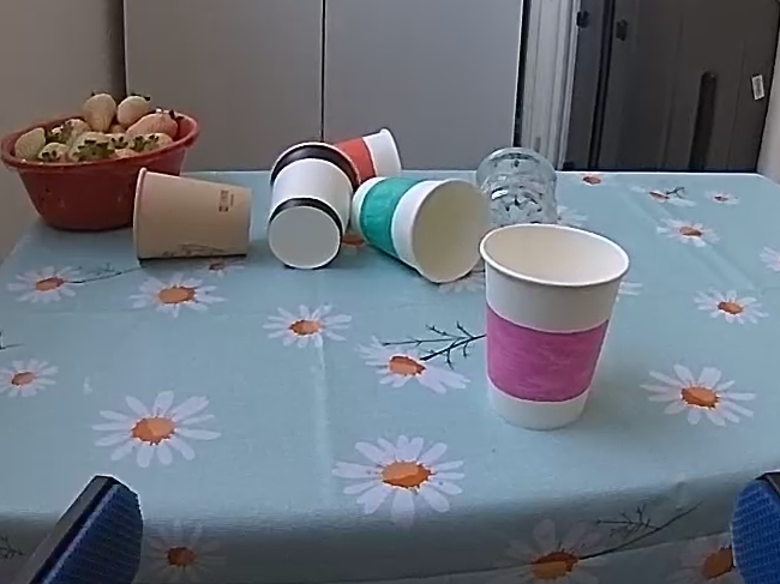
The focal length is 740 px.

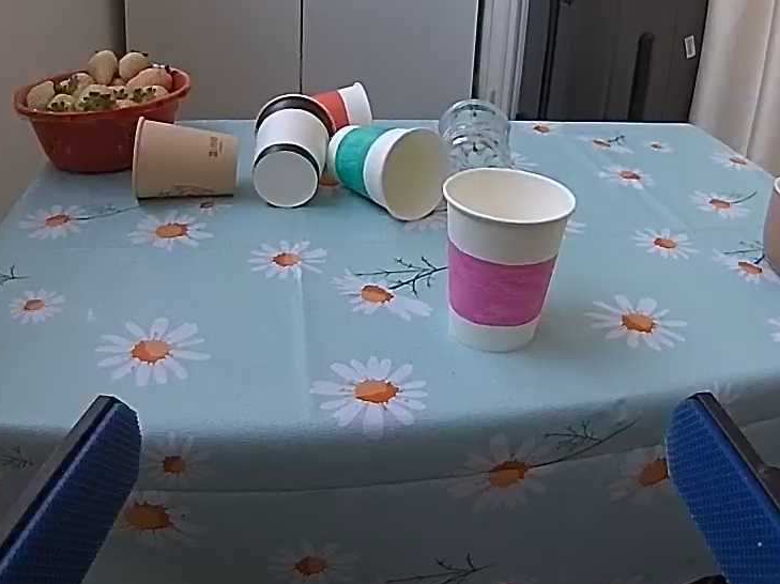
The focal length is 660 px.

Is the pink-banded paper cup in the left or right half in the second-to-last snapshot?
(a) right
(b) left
a
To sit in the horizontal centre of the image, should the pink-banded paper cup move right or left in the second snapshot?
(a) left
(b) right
a
